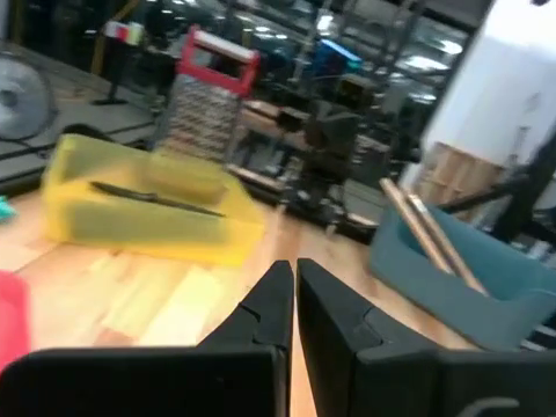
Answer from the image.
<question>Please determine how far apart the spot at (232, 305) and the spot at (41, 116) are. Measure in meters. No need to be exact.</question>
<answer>Around 2.6 metres, point to point.</answer>
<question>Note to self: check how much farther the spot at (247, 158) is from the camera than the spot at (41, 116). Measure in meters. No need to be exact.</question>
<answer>0.7 metres more distance.</answer>
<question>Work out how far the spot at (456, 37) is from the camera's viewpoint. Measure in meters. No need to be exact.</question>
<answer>4.5 metres, roughly.</answer>
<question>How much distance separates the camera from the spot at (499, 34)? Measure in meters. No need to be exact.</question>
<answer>Its depth is about 4.3 metres.</answer>
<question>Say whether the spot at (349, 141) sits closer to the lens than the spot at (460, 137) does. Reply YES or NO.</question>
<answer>YES.</answer>
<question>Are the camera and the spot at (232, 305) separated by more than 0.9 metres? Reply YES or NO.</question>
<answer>NO.</answer>
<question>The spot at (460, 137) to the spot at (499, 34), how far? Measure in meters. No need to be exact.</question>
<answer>Straight line: 1.2 metres.</answer>
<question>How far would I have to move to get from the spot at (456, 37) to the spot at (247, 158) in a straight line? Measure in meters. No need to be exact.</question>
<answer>Estimated: 3.1 metres.</answer>
